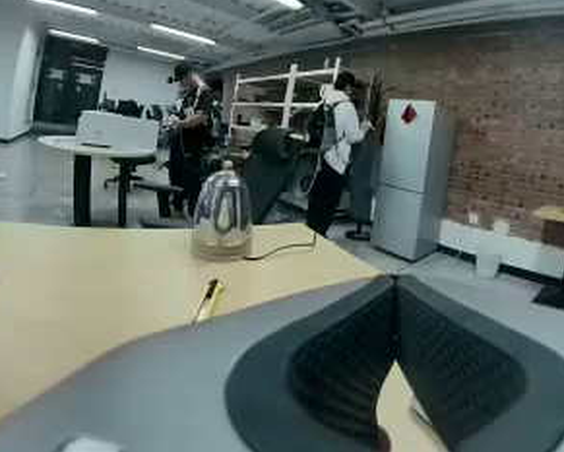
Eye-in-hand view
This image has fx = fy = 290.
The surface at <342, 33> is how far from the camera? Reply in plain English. The range from the camera to the surface at <342, 33> is 3.26 metres.
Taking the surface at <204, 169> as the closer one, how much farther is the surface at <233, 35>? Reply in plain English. In this image, the surface at <233, 35> is behind the surface at <204, 169> by roughly 1.94 metres.
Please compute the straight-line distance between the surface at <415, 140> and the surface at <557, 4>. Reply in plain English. The actual distance between the surface at <415, 140> and the surface at <557, 4> is close to 1.79 metres.
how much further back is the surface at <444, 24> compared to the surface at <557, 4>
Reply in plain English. Subtracting the depth of the surface at <557, 4> from that of the surface at <444, 24> gives 0.98 metres.
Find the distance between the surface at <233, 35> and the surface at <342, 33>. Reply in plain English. The distance from the surface at <233, 35> to the surface at <342, 33> is 2.45 metres.
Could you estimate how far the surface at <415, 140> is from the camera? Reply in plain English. From the lens, the surface at <415, 140> is about 2.25 metres away.
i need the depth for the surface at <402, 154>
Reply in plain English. The distance from the camera to the surface at <402, 154> comes out to 2.38 metres.
